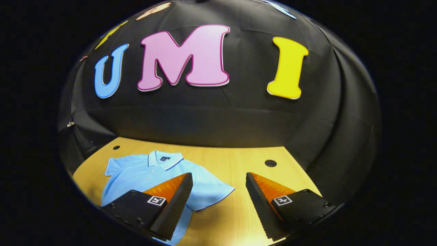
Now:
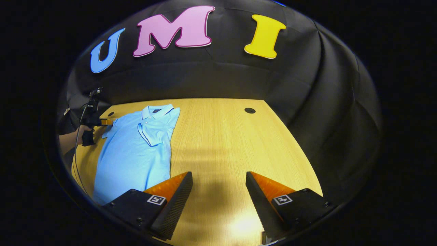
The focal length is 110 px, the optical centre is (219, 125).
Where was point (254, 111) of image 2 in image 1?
[275, 164]
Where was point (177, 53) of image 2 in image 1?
[188, 92]
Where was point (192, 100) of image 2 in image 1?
[206, 148]
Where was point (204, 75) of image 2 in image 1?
[220, 122]
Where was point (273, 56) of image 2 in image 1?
[298, 96]
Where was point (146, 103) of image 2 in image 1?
[154, 146]
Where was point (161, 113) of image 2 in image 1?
[169, 162]
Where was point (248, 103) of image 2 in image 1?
[268, 154]
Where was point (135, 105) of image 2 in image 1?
[142, 144]
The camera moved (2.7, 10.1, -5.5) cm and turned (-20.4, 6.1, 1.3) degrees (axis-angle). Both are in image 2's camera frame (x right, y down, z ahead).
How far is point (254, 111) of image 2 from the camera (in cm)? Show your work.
Same point in image 1: (275, 164)
Lens distortion: too large to triangulate
Depth by eye ≈ 51.3 cm
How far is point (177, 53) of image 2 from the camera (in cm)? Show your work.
Same point in image 1: (188, 92)
Lens distortion: too large to triangulate
Depth by eye ≈ 34.8 cm
